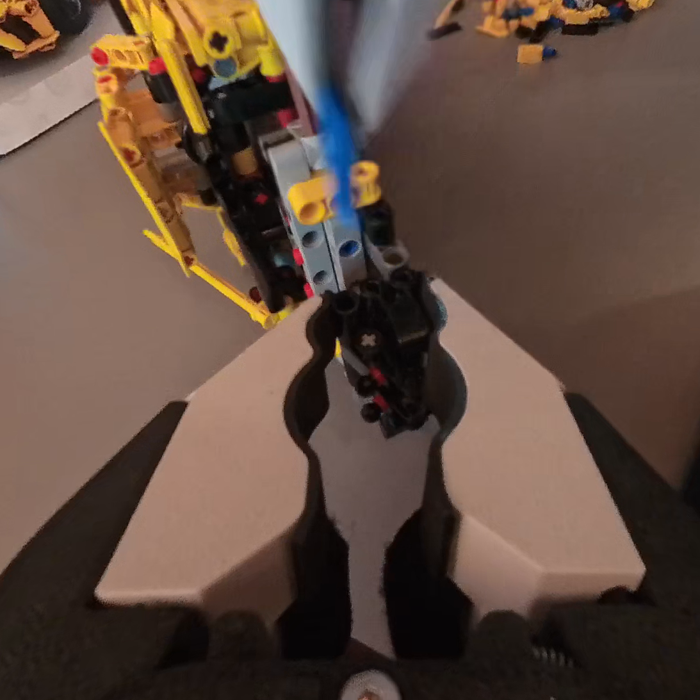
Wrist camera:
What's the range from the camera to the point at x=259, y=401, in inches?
3.7in
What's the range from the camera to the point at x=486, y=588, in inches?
2.7in
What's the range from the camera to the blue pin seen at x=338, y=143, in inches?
3.8in
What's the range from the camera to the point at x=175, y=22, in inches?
5.3in
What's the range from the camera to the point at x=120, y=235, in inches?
11.2in
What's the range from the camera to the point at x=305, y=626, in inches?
6.1in
